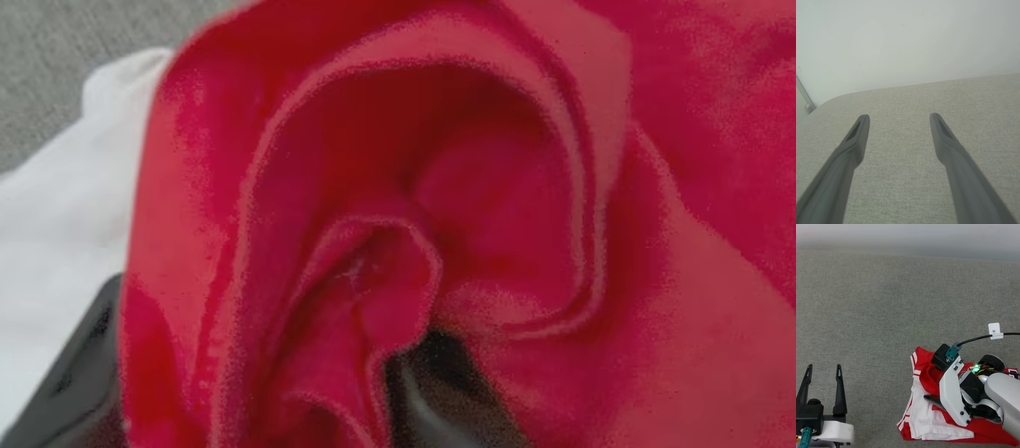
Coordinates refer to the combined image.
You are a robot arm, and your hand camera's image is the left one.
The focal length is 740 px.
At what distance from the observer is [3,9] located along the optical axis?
0.422ft

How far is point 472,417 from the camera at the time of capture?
0.282 ft

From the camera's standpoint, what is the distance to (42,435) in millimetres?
72

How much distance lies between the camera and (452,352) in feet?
0.31
